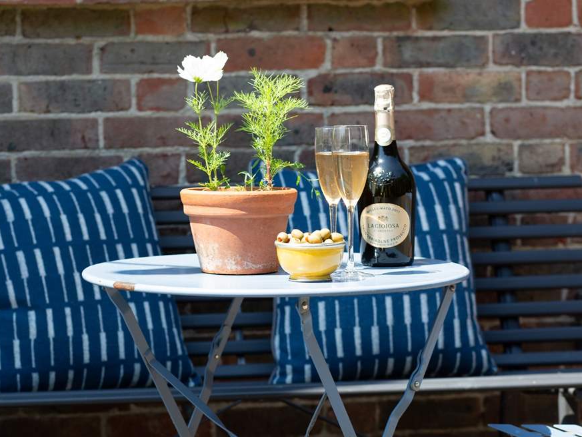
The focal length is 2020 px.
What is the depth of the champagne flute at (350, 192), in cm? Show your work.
Edge pixels: (351, 124), (350, 281)
True size ≈ 20.9 cm
Apparent size = √((351 − 350)² + (281 − 124)²) = 157 px
Distance from the camera = focal length × true size / apparent size = 2020 × 20.9 / 157 = 268.9 cm
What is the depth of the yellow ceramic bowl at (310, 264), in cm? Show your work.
Edge pixels: (276, 253), (343, 254)
True size ≈ 8.8 cm
Apparent size = √((343 − 276)² + (254 − 253)²) = 67 px
Distance from the camera = focal length × true size / apparent size = 2020 × 8.8 / 67 = 265.3 cm
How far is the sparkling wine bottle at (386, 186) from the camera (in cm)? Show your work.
Edge pixels: (386, 84), (386, 267)
True size ≈ 25.3 cm
Apparent size = 267 − 84 = 183 px
Distance from the camera = focal length × true size / apparent size = 2020 × 25.3 / 183 = 279.3 cm
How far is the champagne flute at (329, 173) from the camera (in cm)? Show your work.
Edge pixels: (322, 126), (333, 232)
True size ≈ 14.2 cm
Apparent size = √((333 − 322)² + (232 − 126)²) = 107 px
Distance from the camera = focal length × true size / apparent size = 2020 × 14.2 / 107 = 268.1 cm
